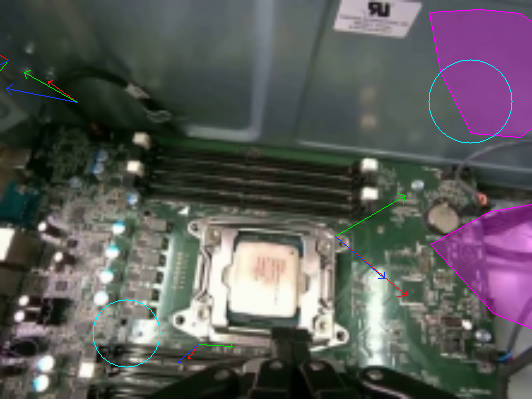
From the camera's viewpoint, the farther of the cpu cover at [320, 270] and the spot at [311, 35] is the cpu cover at [320, 270].
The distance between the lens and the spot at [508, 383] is eighteen centimetres.
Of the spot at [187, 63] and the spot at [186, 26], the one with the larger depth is the spot at [187, 63].
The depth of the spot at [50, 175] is twenty-one centimetres.
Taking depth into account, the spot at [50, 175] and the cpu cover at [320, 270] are eighteen centimetres apart.
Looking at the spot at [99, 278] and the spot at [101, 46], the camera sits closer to the spot at [101, 46].
